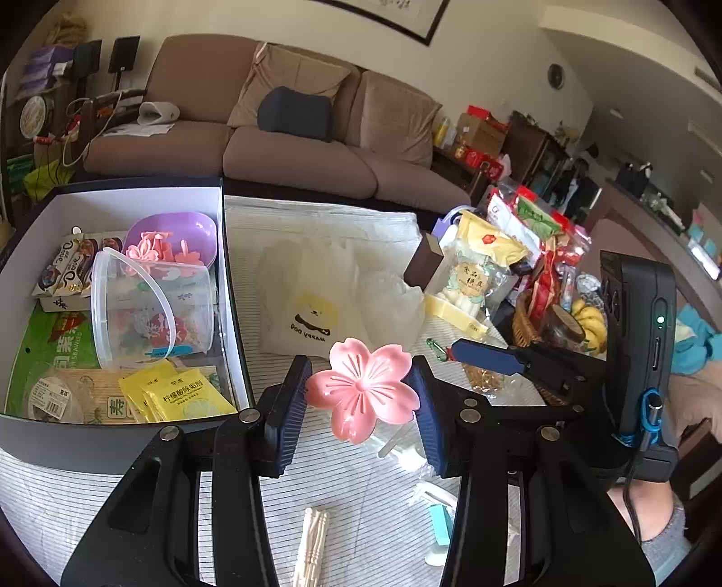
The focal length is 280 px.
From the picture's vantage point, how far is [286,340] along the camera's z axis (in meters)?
0.289

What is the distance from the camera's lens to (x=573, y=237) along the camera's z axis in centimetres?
53.8

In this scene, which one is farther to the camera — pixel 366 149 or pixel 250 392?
pixel 366 149

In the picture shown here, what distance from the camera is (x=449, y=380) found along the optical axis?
35.2 cm

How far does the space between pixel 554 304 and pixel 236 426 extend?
0.528 metres

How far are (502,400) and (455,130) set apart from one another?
2.169 metres

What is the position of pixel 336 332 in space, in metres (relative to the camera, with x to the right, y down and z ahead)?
(-0.026, 0.047, 0.319)

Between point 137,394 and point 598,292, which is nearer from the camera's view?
point 137,394

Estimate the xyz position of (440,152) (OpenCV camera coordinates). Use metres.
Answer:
(0.525, -0.890, 1.586)

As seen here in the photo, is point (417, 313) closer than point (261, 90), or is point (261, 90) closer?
point (417, 313)

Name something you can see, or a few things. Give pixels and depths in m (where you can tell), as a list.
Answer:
- clear tub (149,312)
- purple bowl (181,233): 0.313 m
- black storage box (226,289)

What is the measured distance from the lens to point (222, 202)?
0.277 metres

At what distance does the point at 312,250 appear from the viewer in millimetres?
398

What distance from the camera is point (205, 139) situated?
2.750 ft

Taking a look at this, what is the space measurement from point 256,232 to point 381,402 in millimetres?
423

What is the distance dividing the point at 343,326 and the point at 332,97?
139.4cm

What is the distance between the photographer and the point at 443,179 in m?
1.425

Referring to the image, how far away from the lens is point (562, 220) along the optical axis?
1.800 feet
